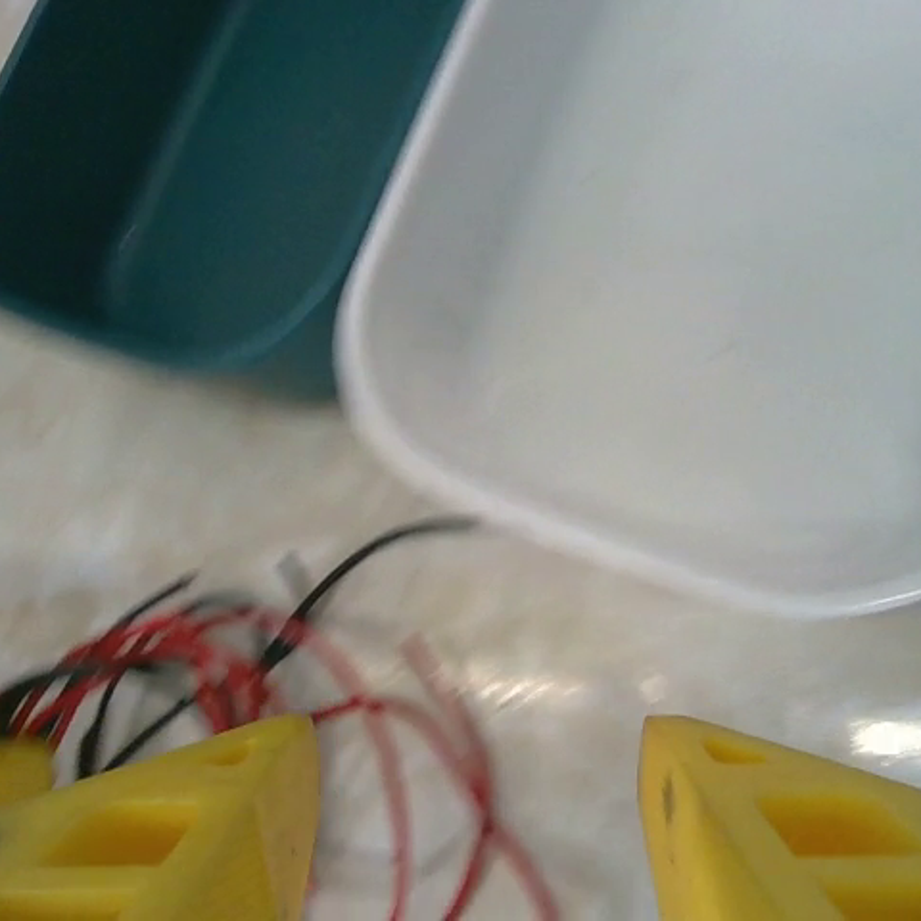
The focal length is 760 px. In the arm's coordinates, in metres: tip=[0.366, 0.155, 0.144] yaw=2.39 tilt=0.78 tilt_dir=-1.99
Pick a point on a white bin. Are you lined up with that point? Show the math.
White bin: pixel (724, 288)
Going straight down, the gripper lands at: (621, 714)
Gap right in the picture ≈ 0.040 m
Gap up in the picture ≈ 0.127 m
Picture right, in the arm's axes = (cos(yaw), sin(yaw)) = (cos(2.39), sin(2.39)) = (-0.731, 0.683)
Picture up, in the arm's axes = (-sin(yaw), cos(yaw)) = (-0.683, -0.731)
Move = gap right · picture right + gap up · picture up = 0.040 · (-0.731, 0.683) + 0.127 · (-0.683, -0.731) = (-0.116, -0.066) m
Goal = tip + move = (0.366, 0.155) + (-0.116, -0.066) = (0.250, 0.089) m
Distance to move = √((-0.116)² + (-0.066)²) = 0.133 m
Lined up (within 0.02 m)? 0.133 ≥ 0.02, so no
